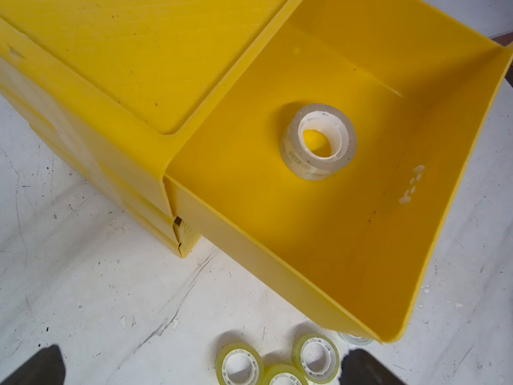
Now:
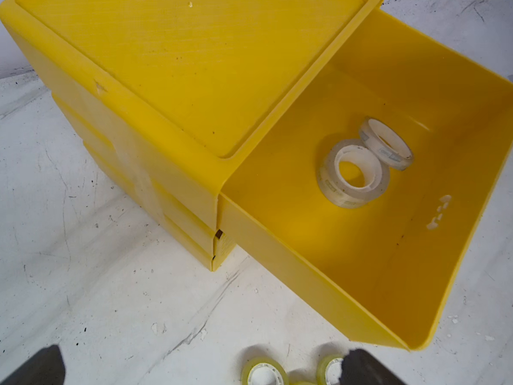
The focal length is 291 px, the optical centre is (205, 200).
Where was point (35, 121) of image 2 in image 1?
out of view
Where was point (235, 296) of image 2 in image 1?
[207, 282]
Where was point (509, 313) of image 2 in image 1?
[477, 279]
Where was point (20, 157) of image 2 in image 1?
out of view
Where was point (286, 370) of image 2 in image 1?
[261, 354]
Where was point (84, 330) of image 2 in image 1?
[46, 330]
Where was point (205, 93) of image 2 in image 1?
[146, 57]
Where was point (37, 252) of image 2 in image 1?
out of view
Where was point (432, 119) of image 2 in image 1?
[404, 84]
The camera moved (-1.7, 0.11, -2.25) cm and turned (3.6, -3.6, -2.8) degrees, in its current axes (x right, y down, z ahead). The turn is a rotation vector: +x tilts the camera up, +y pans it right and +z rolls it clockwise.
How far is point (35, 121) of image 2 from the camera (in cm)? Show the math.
In image 1: out of view, so can't triangulate
Estimated depth ≈ 44.4 cm
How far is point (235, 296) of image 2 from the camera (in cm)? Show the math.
In image 1: (207, 282)
Lens distortion: small, but non-square pixels can throw off triangulation
Estimated depth ≈ 34.2 cm
